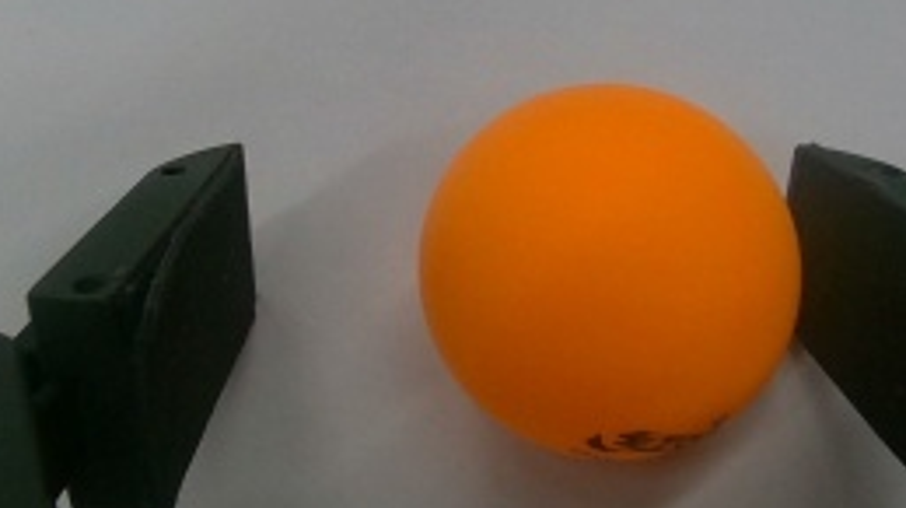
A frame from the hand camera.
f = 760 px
Prompt: Does the orange ball at pixel 610,239 measure less than 0.8 in from side to side? Write 1 for yes and 0 for no.
Response: 0

Prompt: Give me the depth of the orange ball at pixel 610,239. Measure in inches. Reply in plain English.
Response: 2.7 in, roughly.

